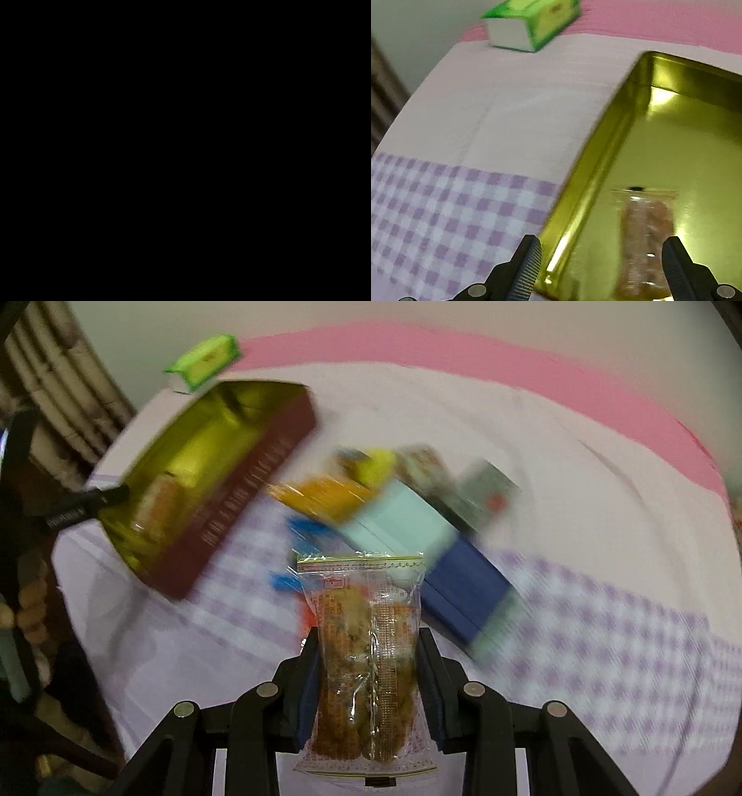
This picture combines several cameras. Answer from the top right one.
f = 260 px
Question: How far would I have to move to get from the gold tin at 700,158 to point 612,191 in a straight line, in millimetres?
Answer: Straight line: 87 millimetres.

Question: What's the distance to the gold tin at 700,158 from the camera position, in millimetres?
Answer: About 206 millimetres from the camera.

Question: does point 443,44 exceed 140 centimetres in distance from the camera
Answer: nope

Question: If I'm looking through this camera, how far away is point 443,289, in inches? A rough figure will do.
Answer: It's 7 inches away.

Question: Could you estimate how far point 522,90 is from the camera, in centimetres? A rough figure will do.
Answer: 30 centimetres from the camera.

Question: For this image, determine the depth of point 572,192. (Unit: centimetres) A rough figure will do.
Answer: Depth: 18 centimetres.

